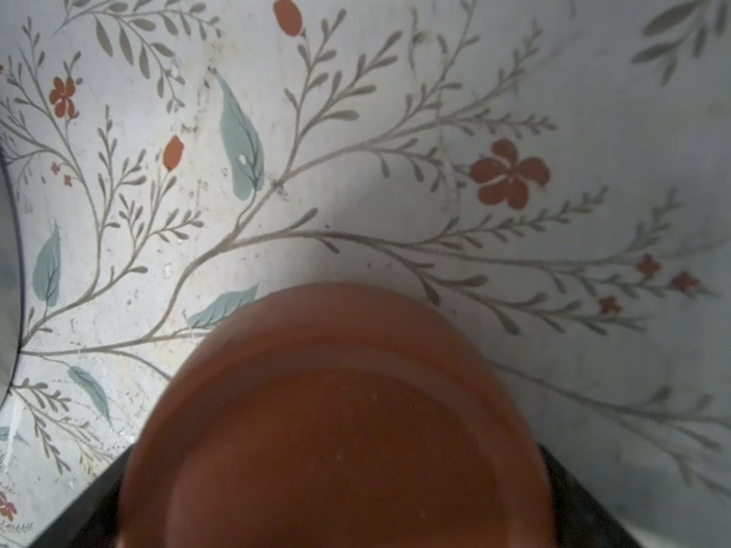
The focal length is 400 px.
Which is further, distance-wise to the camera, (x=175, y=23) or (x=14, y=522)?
(x=14, y=522)

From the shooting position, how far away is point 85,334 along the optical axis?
0.476ft

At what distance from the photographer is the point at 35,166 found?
135 mm

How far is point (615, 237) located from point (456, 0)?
0.188 feet

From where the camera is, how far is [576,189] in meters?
0.086

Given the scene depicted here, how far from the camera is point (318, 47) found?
9.5 cm

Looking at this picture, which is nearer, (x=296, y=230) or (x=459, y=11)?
(x=459, y=11)

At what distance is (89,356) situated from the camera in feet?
0.482

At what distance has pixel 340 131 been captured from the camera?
98 millimetres

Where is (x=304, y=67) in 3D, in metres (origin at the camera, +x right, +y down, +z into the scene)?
(-0.016, -0.049, 0.097)

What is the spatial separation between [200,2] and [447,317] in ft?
0.333

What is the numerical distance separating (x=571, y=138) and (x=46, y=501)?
0.774ft

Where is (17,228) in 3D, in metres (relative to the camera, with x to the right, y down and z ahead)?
(-0.133, -0.016, 0.145)

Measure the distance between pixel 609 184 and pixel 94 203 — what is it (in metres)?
0.148

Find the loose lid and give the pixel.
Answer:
(332,446)

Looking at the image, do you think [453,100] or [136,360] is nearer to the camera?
[453,100]

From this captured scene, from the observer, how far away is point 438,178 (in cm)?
9.4

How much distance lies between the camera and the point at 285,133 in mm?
103
